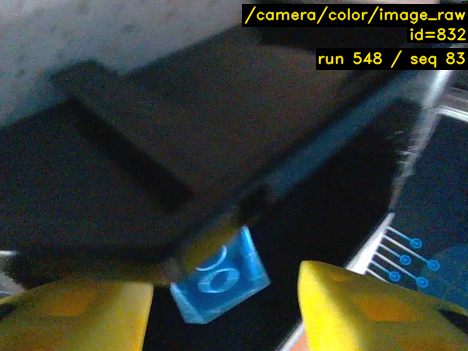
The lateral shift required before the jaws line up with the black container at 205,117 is 0.5cm to the left.
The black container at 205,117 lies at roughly 7.6cm from the camera.
